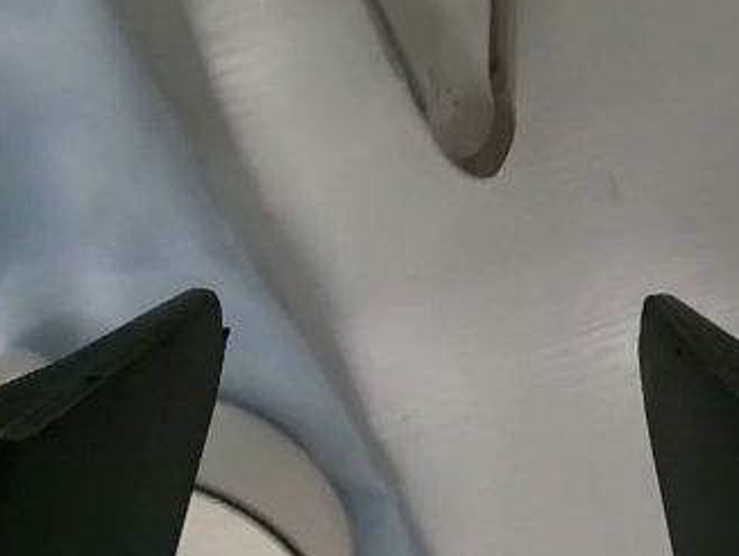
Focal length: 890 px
### I need the depth offset of the spot at pixel <248, 554> relative to the spot at pixel <39, 55>, please. [inches]
2

### Is it the spot at pixel <631, 343> or the spot at pixel <216, 498> that's closer to the camera?
spot at pixel <216, 498>

### Any idea how far the spot at pixel <89, 420> is from the spot at pixel <227, 554>, in inches?
6

### What's the z-distance of the spot at pixel <386, 518> from the camera, in inches?
10

### what is distance of the spot at pixel <89, 420> to the camera
[inches]
4

### Can you tell how far the spot at pixel <227, 554> is from the camera, in inches?
10

